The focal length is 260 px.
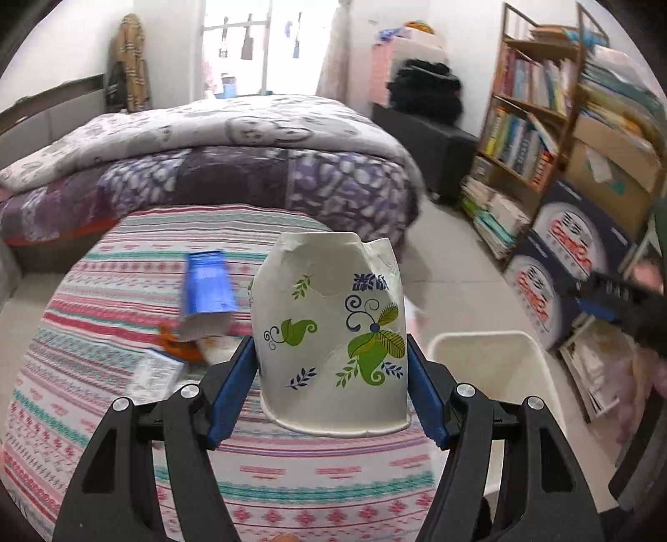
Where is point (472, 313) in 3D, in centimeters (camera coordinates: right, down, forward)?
(45.3, 11.7, 71.2)

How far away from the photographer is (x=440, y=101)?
132.8 centimetres

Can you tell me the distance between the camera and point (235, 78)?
6.149ft

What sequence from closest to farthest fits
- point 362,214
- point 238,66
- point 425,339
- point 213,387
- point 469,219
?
point 213,387
point 362,214
point 425,339
point 469,219
point 238,66

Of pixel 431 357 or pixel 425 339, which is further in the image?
pixel 425 339

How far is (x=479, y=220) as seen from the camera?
3.119 feet

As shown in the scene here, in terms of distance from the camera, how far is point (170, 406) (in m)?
0.062

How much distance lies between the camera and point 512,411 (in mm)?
64

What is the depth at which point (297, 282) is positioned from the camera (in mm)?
107

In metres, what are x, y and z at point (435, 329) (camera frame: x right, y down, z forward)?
(0.299, 0.148, 0.661)

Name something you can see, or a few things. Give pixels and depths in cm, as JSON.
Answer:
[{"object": "crumpled paper cup", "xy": [329, 334], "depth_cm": 10.0}, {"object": "white bin", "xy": [500, 367], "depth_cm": 35.0}, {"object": "blue packet", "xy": [207, 288], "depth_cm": 27.0}]

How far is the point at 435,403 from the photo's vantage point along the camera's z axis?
7.2cm

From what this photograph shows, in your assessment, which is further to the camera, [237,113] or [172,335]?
[237,113]

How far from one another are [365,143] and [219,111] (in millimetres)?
430

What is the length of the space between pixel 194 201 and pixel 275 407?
1.725ft

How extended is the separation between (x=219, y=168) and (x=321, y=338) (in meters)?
0.515

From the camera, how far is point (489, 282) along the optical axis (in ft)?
2.724

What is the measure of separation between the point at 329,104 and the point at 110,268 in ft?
3.969
